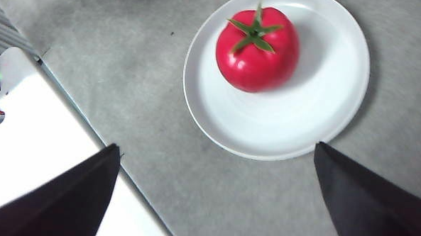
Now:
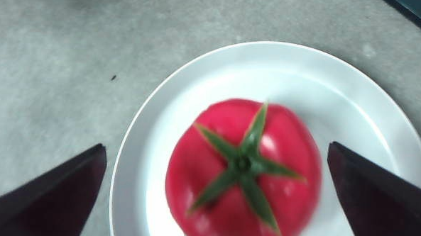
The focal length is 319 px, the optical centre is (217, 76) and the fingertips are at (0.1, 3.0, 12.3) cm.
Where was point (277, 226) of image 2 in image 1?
[273, 50]
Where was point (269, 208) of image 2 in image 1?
[269, 45]
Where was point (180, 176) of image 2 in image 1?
[223, 44]
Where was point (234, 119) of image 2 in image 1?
[247, 16]
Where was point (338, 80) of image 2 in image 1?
[308, 1]
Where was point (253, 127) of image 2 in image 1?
[257, 15]
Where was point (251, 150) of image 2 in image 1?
[257, 25]
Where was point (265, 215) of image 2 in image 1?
[267, 48]
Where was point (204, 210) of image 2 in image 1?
[236, 54]
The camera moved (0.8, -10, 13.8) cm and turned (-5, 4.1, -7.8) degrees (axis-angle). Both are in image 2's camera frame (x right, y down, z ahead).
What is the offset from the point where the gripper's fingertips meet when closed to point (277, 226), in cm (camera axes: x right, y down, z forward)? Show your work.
Same point in image 1: (273, 50)
Lens distortion: small
With the camera's turn undone = (273, 50) rotated by (5, -4.1, 7.8) degrees = (255, 29)
Disparity in y = 29 - 226 = -197 px
Pixels from centre = 29 - 76 = -47 px
Depth = (focal length · move down - pixels from centre · move ahead) / disparity = (319 · (-10) - (-47) · 13.8) / (-197) = (-3190 - (-648.6)) / (-197) = -2541.4 / (-197) = 12.9 cm
Right of the camera = (x - centre x) · depth / focal length = (277 - 217) · 12.9 / 319 = 2.4 cm
Down from the camera = (y - centre y) · depth / focal length = (226 - 76) · 12.9 / 319 = 6.1 cm
From the fingertips = (right, down, depth) - fingertips = (2.4, 6.1, 12.9) - (0.1, 3.0, 12.3) = (2.3, 3.1, 0.6) cm
Between the fingers? no
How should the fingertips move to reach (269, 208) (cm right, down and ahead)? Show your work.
Same point in image 1: (269, 45)
Lens distortion: small
With the camera's turn undone = (269, 45) rotated by (5, -4.1, 7.8) degrees = (252, 23)
Disparity in y = 23 - 208 = -185 px
Pixels from centre = 23 - 76 = -53 px
Depth = (focal length · move down - pixels from centre · move ahead) / disparity = (319 · (-10) - (-53) · 13.8) / (-185) = (-3190 - (-731.4)) / (-185) = -2458.6 / (-185) = 13.3 cm
Right of the camera = (x - centre x) · depth / focal length = (269 - 217) · 13.3 / 319 = 2.2 cm
Down from the camera = (y - centre y) · depth / focal length = (208 - 76) · 13.3 / 319 = 5.5 cm
From the fingertips = (right, down, depth) - fingertips = (2.2, 5.5, 13.3) - (0.1, 3.0, 12.3) = (2.1, 2.5, 1.0) cm
Between the fingers? no
